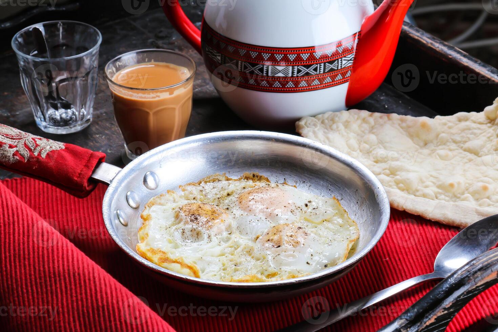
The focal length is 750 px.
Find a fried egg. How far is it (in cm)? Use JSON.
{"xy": [244, 230], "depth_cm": 51.4}
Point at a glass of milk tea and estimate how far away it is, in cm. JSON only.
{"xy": [150, 97], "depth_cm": 57.5}
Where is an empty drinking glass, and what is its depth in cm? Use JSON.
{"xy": [59, 73], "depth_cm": 60.3}
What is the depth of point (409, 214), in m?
0.548
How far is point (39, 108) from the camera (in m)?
0.618
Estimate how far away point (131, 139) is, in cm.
59.5
